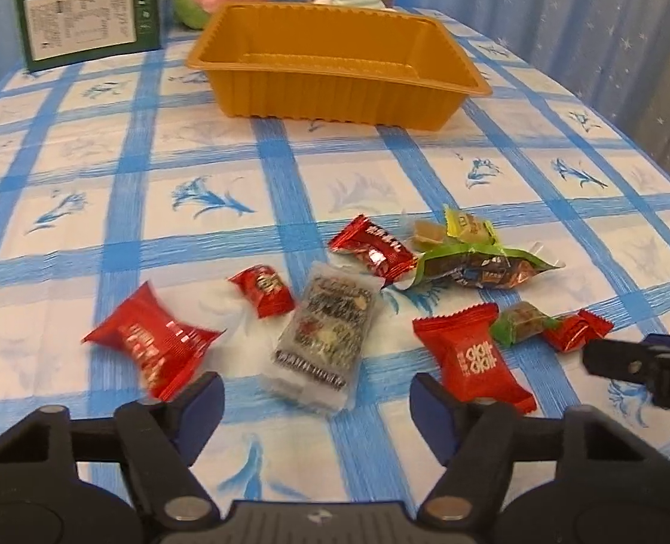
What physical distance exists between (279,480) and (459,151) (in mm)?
329

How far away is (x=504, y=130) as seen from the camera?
44.3 cm

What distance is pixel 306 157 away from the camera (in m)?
0.36

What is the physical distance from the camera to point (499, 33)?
0.84 meters

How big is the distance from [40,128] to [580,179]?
1.818 ft

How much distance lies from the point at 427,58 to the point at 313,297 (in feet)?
1.28

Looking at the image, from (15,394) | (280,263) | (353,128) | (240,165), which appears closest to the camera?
(15,394)

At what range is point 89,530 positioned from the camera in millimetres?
49

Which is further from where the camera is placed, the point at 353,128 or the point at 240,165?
the point at 353,128

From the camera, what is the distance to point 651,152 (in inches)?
42.31

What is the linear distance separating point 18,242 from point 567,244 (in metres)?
0.42

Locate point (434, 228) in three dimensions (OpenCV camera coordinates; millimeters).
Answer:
(69, -30, 301)

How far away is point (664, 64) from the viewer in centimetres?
88.1

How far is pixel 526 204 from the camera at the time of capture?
35.4 cm

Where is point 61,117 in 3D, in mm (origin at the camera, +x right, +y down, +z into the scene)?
(-285, -163, 385)

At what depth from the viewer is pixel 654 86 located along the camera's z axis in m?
0.94

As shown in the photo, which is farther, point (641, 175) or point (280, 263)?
point (641, 175)
